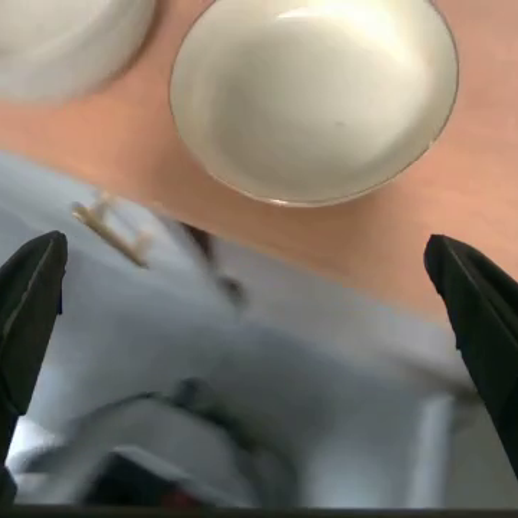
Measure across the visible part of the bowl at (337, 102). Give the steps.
Real size ≈ 14.8 cm
Edges: (171, 102), (452, 102)
Size in the image = 452 - 171 = 281 px
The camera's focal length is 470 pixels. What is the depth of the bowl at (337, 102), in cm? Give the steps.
Distance = focal length × real size / size in the image = 470 × 14.8 / 281 = 24.8 cm
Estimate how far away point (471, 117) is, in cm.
25.0
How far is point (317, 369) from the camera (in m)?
0.96
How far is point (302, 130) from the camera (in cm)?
26.2
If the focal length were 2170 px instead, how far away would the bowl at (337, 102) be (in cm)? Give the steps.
Distance = focal length × real size / size in the image = 2170 × 14.8 / 281 = 114.3 cm
